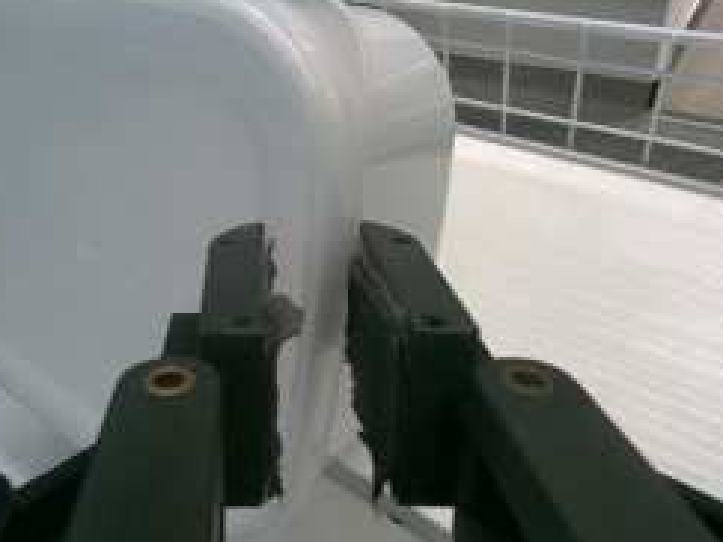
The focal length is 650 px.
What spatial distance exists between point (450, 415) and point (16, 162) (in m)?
0.136

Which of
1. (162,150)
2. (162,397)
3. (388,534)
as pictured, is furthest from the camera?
(388,534)

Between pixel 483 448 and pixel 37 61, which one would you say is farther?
pixel 37 61

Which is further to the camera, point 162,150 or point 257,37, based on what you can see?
point 162,150

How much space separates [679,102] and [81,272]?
1812 mm

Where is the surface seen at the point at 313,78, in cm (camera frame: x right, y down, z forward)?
(-0.7, -2.9, 9.8)

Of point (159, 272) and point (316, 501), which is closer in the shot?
point (159, 272)

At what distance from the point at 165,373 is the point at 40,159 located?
0.115 meters

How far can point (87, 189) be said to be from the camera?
0.152m

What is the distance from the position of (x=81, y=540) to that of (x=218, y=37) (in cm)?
8.3

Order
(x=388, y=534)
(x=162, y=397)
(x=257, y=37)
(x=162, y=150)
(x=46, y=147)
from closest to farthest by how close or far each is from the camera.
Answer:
(x=162, y=397)
(x=257, y=37)
(x=162, y=150)
(x=46, y=147)
(x=388, y=534)

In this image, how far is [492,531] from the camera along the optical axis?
2.80 inches

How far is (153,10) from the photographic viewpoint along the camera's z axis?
0.367 feet

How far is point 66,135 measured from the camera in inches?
5.82

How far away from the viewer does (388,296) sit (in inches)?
3.40

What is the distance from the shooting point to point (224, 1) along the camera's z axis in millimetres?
101

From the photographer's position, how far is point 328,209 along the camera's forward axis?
10.2 centimetres

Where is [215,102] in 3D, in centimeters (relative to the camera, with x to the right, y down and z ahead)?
(-2.6, -3.0, 11.2)

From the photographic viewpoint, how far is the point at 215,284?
84mm

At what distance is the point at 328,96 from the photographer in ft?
0.323

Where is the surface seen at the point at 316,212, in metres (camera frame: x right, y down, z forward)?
(-0.007, -0.009, 0.102)

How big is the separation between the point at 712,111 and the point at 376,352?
1837 millimetres
